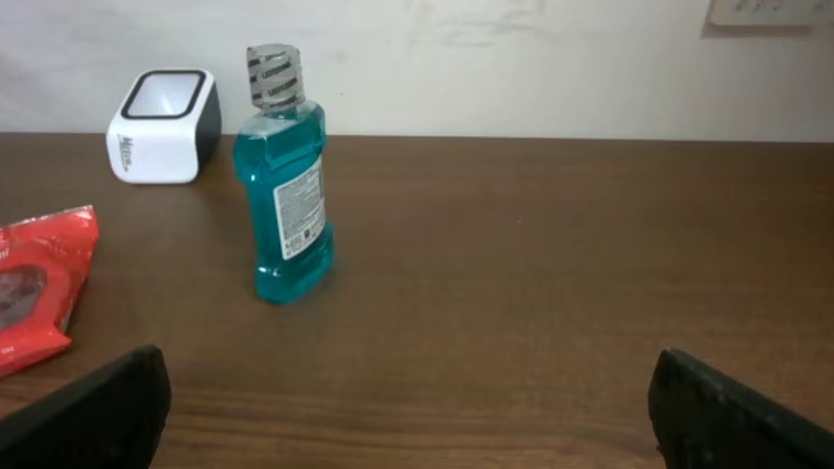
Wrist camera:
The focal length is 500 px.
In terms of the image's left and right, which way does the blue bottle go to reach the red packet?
left
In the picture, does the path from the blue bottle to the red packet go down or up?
down
